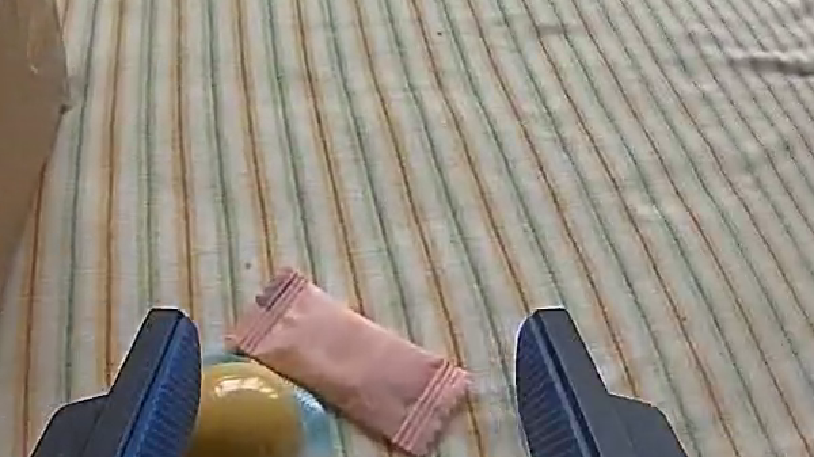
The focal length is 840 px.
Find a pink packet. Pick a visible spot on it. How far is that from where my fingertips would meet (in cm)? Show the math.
Where the fingertips would meet: pixel (356, 332), depth ~ 13.1 cm
Pink packet: pixel (371, 373), depth ~ 17.1 cm
Forward = object depth - fingertip depth = 17.1 - 13.1 = 4.0 cm
Right of the fingertips ~ 0.3 cm
Down from the fingertips ~ 2.0 cm
Distance = sqrt(forward**2 + right**2 + down**2) = sqrt(4.0**2 + 0.3**2 + 2.0**2) = 4.5 cm
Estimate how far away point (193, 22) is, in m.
0.26
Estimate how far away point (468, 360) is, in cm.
17.8
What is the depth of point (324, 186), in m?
0.21
